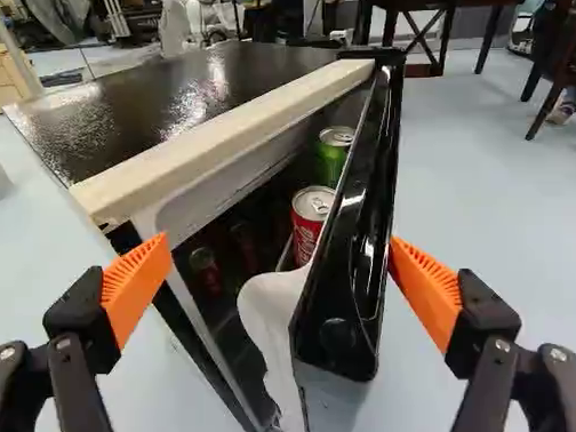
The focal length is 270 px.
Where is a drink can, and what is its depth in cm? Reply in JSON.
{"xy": [204, 266], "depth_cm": 49.8}
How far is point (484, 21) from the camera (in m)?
3.16
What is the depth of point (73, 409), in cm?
8.0
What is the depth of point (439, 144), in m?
1.71
